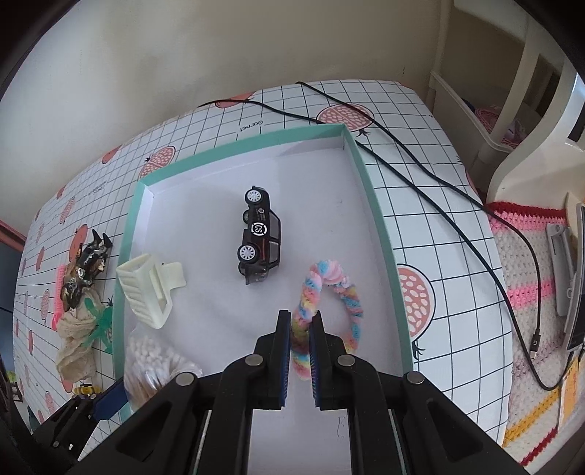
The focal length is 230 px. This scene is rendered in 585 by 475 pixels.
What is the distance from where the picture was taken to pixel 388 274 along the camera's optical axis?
13.3 centimetres

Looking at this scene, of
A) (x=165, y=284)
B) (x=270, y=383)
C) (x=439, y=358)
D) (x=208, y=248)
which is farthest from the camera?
(x=208, y=248)

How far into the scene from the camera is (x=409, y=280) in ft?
0.468

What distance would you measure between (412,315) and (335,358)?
0.084 meters

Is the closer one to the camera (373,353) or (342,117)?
(373,353)

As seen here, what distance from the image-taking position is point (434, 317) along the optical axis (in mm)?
130

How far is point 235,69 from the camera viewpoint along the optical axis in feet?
0.878

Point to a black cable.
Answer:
(432, 175)

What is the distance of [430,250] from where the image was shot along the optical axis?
0.478ft

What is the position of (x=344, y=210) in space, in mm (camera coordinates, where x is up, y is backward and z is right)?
(37, -167, 38)

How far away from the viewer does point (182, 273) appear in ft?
0.540

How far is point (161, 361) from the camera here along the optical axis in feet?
0.431

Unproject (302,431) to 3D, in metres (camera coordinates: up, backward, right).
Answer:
(-0.115, -0.117, 0.005)

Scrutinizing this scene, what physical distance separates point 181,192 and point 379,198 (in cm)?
19.0

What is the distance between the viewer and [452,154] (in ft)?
0.559

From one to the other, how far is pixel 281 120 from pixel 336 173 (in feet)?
0.353

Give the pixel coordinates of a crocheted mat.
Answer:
[527, 256]

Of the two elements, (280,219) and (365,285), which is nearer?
(365,285)

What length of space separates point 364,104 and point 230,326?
10.69 inches
